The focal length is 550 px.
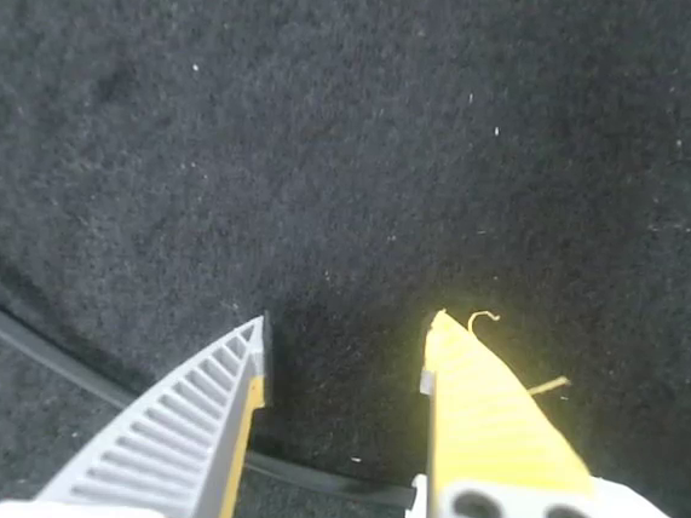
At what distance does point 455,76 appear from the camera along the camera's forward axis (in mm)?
128

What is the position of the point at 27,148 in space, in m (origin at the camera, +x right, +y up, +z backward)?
(-0.069, 0.024, -0.118)

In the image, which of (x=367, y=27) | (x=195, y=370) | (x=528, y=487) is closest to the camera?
(x=528, y=487)

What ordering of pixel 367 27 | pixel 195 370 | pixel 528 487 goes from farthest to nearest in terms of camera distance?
pixel 367 27 → pixel 195 370 → pixel 528 487

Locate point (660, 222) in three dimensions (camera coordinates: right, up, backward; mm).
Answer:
(77, 9, -139)

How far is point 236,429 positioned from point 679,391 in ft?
0.360

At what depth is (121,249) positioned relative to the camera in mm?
122

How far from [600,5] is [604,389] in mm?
91

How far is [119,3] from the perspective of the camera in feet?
0.388

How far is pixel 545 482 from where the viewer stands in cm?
7.9

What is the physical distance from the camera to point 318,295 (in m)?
0.128

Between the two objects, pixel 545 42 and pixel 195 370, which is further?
pixel 545 42

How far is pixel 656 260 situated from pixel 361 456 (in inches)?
3.41

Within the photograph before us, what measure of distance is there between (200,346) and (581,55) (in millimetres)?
112

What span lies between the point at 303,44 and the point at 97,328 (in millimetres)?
79

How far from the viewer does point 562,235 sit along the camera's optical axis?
5.31 inches

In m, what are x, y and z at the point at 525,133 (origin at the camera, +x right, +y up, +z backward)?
(0.043, 0.030, -0.132)

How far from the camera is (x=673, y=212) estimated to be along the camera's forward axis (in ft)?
0.456

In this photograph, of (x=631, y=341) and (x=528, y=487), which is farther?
(x=631, y=341)

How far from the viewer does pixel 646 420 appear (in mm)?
139

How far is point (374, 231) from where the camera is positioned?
0.130 m

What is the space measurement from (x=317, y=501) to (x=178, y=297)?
0.059 meters
